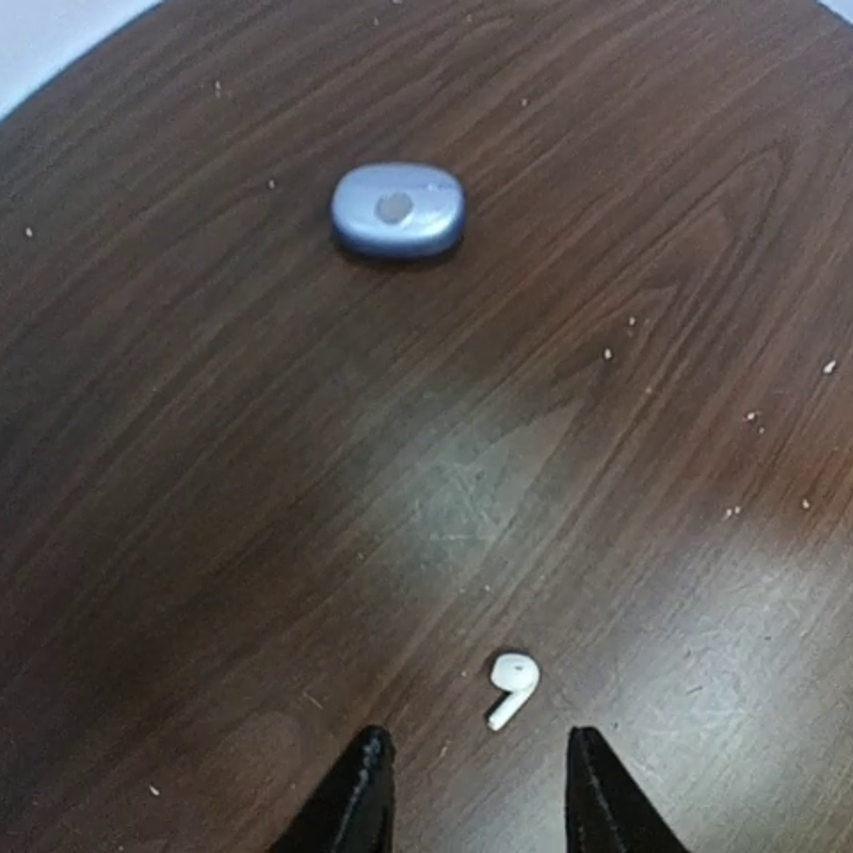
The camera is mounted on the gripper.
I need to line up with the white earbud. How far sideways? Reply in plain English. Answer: Estimate: 0.015m right.
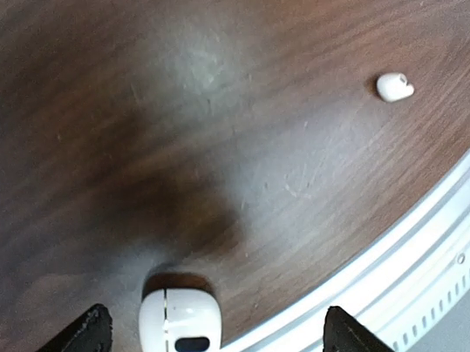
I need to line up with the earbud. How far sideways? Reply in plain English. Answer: Estimate: 0.103m right.
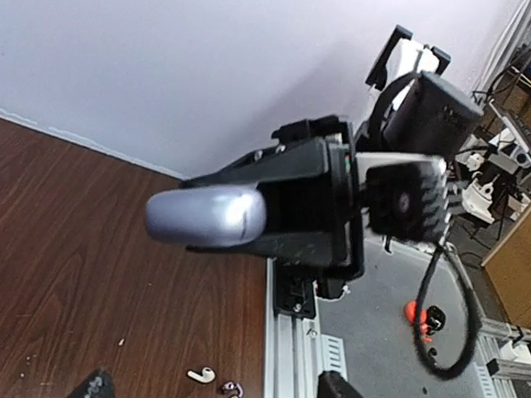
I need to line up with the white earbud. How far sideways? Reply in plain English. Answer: Estimate: 0.010m left.
